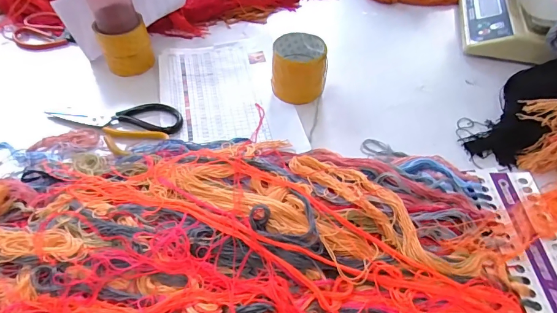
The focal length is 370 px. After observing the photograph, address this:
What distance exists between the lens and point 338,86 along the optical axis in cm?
69.7

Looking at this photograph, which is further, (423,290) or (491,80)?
(491,80)

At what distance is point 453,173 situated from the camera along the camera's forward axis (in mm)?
490

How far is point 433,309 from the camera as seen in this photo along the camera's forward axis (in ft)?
1.218

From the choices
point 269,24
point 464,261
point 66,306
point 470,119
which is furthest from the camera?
point 269,24

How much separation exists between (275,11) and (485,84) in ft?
1.435

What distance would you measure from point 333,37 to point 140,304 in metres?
0.614

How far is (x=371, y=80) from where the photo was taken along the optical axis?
69.6 centimetres

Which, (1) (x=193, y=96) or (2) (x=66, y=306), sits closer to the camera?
(2) (x=66, y=306)

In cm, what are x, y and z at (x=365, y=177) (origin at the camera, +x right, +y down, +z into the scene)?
(11.3, 2.7, 47.2)

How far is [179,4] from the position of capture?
68.7cm

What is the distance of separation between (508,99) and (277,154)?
1.283 feet

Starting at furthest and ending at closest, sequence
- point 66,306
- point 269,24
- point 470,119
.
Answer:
point 269,24
point 470,119
point 66,306

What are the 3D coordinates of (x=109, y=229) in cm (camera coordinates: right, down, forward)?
(-18.6, 8.0, 40.2)

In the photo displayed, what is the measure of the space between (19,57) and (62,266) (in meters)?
0.502

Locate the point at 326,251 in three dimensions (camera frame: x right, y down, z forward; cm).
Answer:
(5.2, 10.3, 39.8)

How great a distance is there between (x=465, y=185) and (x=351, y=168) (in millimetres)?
150

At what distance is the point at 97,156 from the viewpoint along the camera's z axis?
0.515m

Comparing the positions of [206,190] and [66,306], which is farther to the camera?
[206,190]

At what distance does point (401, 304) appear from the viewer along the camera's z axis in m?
0.375

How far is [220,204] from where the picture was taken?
1.404ft

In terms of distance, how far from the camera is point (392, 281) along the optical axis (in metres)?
0.389

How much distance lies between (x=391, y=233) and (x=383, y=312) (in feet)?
0.283
